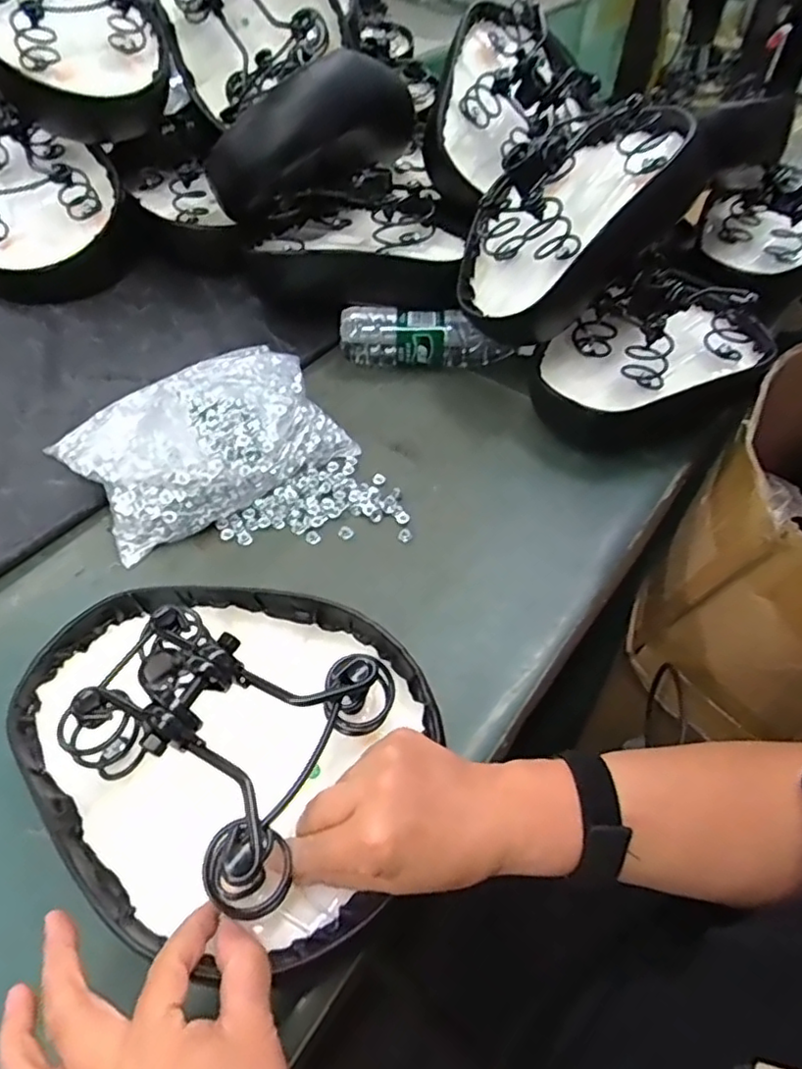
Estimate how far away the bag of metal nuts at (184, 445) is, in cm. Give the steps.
Opposite edges: (75, 473), (300, 361)
Physical size ≈ 24.8 cm
Size in the image = √((300 - 75)² + (473 - 361)²) = 251 px
Focal length ≈ 620 px
Distance from the camera = focal length · physical size / size in the image = 620 · 24.8 / 251 = 61.3 cm
